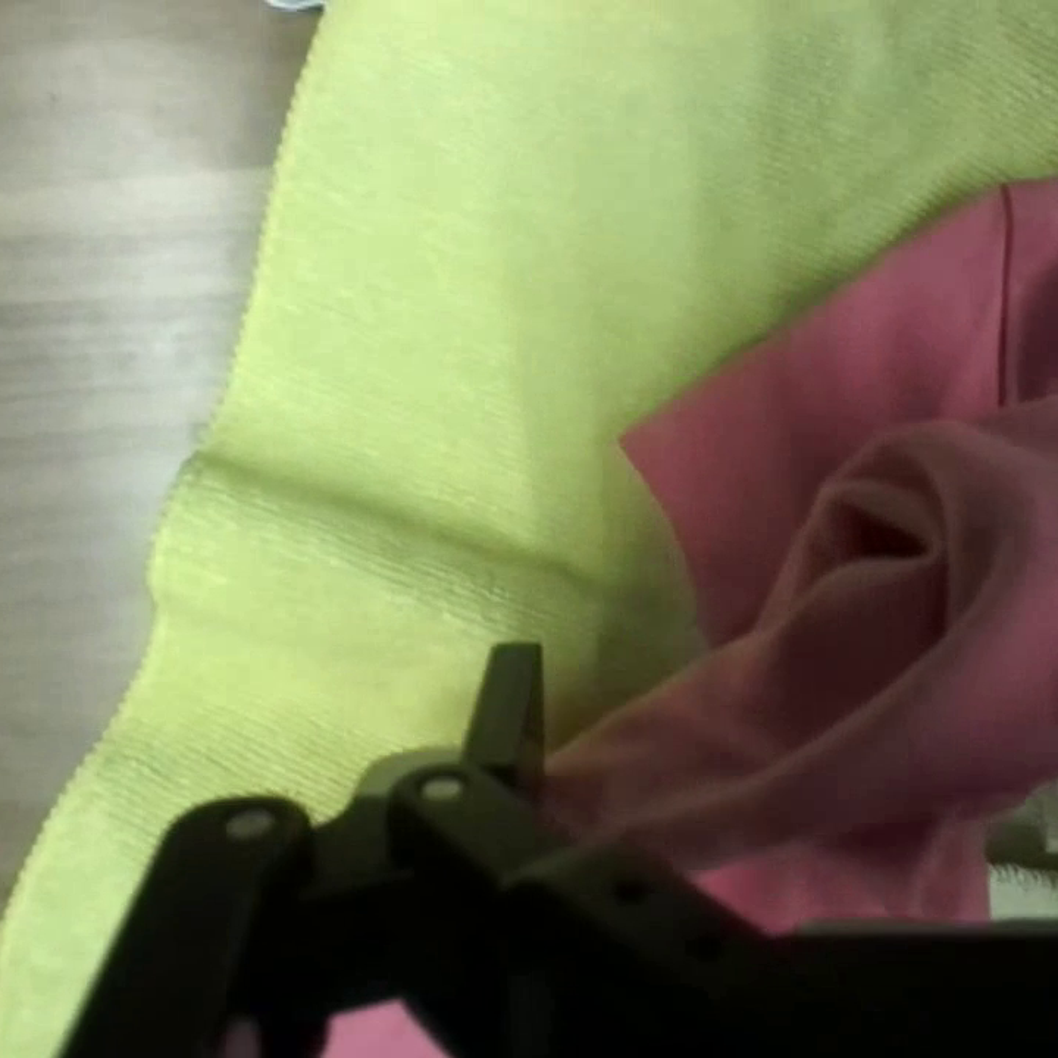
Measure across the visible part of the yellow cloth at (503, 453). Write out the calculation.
Actual size ≈ 11.4 cm
Opposite edges: (265, 228), (689, 629)
Size in the image = √((689 - 265)² + (629 - 228)²) = 584 px
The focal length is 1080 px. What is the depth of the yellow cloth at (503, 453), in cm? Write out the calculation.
Distance from the camera = focal length × actual size / size in the image = 1080 × 11.4 / 584 = 21.1 cm
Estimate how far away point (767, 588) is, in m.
0.212
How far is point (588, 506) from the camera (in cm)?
21.9
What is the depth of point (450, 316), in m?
0.210
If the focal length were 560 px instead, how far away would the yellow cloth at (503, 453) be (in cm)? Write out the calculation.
Distance from the camera = focal length × actual size / size in the image = 560 × 11.4 / 584 = 10.9 cm
